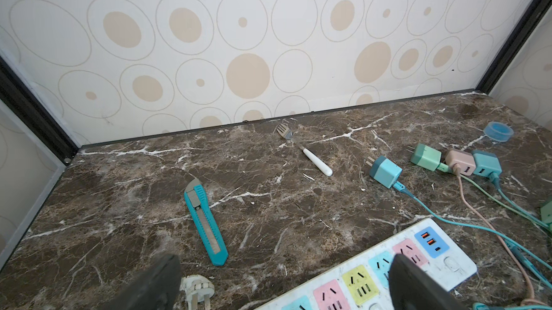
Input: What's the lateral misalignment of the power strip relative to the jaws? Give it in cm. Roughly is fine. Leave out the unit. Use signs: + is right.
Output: 7
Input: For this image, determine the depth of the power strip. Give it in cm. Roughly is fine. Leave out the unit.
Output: 25
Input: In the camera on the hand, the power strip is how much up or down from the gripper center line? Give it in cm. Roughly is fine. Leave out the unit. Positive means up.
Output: -18
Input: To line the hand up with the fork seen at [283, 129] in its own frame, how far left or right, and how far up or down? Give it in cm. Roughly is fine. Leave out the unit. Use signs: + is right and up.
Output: 1, -10
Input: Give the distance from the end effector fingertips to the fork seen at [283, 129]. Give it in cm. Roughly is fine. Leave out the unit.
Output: 41
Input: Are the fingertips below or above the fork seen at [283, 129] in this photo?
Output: below
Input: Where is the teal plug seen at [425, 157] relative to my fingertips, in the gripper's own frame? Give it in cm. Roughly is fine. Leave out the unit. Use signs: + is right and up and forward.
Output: 29, -12, 30
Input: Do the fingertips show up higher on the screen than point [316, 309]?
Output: yes
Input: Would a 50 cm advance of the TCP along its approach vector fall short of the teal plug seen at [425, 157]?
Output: no
